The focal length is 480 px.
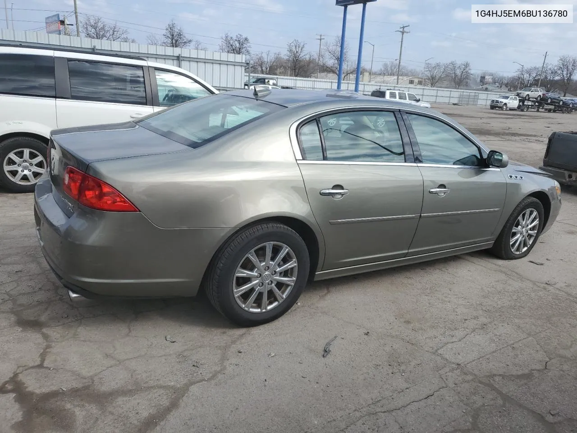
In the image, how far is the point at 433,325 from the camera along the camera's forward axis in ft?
11.4

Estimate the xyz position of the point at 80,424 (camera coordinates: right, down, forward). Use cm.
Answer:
(-99, 99, 227)

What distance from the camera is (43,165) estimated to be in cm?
618

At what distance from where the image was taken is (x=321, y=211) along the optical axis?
328 cm

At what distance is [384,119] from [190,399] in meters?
2.50

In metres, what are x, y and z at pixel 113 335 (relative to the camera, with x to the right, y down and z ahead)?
(-1.12, 0.76, 3.04)

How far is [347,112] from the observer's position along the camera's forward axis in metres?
3.58

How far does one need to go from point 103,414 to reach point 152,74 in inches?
212

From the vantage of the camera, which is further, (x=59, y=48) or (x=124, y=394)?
(x=59, y=48)

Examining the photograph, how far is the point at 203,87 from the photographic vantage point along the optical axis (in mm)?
7125

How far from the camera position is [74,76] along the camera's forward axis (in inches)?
245

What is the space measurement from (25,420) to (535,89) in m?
65.0

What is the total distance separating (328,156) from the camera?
3.40 meters

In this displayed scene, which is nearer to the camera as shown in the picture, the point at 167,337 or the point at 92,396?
the point at 92,396

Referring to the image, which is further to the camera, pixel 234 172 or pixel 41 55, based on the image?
pixel 41 55

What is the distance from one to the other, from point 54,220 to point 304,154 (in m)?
1.65

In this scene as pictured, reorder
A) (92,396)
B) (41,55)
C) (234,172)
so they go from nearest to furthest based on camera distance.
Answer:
(92,396), (234,172), (41,55)

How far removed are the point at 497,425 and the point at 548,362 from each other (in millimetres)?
875

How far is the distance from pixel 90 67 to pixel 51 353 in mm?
4647

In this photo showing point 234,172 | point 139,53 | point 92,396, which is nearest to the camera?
point 92,396

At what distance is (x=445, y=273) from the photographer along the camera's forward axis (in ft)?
14.8

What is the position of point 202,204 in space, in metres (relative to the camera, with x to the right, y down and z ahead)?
(-0.51, -0.07, 2.81)

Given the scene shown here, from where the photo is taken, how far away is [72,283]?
2.77 metres
